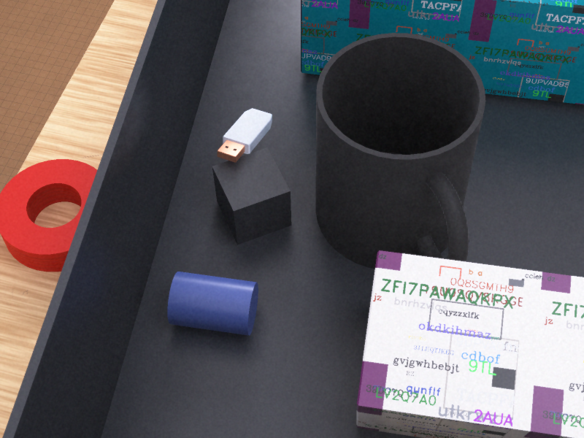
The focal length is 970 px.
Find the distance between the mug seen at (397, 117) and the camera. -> 0.572 m.
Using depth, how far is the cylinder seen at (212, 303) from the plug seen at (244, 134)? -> 0.107 m.
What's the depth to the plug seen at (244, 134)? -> 0.564 m.
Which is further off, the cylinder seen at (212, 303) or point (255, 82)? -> Point (255, 82).
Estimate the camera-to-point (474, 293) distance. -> 0.451 m.
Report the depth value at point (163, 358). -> 0.527 m.
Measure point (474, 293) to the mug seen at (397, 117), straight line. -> 0.155 m.
